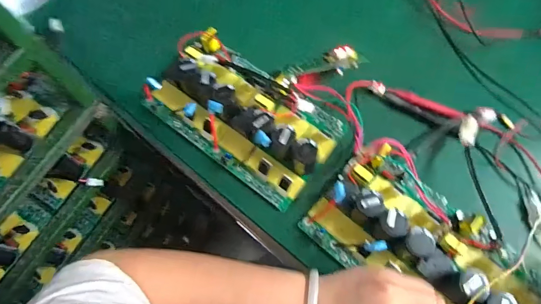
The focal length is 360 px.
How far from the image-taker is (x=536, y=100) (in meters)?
0.452

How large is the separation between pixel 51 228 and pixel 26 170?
122 mm

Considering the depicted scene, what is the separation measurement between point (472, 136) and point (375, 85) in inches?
5.16

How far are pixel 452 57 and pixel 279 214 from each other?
32.3cm

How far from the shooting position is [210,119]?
0.443 m

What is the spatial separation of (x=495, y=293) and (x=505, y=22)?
470 mm

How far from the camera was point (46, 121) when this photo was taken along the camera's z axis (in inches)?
18.43

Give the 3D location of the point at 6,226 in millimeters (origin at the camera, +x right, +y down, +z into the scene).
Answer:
(-389, 109, 532)

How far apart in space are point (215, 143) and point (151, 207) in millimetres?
431

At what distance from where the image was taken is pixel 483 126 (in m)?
0.445

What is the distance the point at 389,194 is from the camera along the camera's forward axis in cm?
43.5

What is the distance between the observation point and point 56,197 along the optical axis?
0.549 m

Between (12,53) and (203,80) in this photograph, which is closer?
(12,53)

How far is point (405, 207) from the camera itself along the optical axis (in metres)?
0.428

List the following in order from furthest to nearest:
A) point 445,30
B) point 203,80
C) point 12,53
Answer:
point 445,30 → point 203,80 → point 12,53

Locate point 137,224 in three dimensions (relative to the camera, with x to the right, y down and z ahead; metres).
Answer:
(-0.293, 0.159, 0.794)

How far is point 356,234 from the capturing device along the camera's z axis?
409 mm

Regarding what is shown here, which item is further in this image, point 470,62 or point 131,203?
point 131,203

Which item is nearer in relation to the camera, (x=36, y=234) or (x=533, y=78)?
(x=533, y=78)

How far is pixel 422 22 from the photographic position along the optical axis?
1.725 feet

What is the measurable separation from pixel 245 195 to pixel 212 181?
5.0cm

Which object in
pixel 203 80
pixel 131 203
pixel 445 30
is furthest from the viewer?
pixel 131 203

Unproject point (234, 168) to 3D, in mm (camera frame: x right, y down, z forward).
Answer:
(-45, 21, 455)
